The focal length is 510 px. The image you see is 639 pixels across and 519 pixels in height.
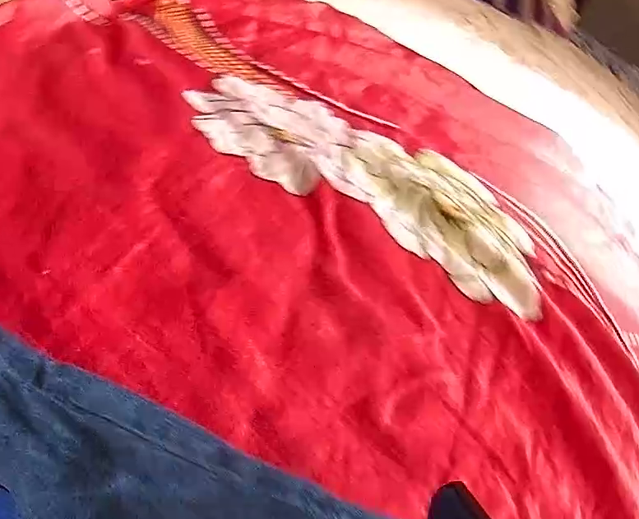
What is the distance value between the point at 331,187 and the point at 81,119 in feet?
0.385

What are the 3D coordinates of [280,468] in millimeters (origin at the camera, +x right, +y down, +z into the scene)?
(-10, 60, 138)

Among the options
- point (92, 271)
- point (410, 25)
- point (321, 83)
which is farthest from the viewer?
point (410, 25)

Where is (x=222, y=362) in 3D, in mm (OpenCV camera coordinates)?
(-30, 32, 152)

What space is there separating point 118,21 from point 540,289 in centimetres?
31.0

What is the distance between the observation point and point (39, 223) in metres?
0.154

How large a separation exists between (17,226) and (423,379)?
154 mm

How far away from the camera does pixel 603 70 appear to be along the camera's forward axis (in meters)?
1.188

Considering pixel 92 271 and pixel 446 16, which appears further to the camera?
pixel 446 16

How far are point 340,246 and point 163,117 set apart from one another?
0.103 meters

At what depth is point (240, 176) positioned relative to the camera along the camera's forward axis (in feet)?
0.708

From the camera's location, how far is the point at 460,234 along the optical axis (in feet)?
0.834

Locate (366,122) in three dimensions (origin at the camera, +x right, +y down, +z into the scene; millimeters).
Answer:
(31, -84, 305)

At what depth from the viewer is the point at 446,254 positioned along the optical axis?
23.7 cm

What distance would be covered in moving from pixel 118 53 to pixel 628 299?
361 mm

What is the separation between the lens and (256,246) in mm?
189

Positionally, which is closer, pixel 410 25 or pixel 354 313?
pixel 354 313

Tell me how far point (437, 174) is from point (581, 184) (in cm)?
19.6

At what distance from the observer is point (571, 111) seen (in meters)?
0.609

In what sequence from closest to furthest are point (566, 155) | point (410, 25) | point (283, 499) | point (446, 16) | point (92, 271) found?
point (283, 499), point (92, 271), point (566, 155), point (410, 25), point (446, 16)

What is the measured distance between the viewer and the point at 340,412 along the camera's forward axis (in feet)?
0.518

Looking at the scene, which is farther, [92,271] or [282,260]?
[282,260]

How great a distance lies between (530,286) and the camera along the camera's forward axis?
0.250 m
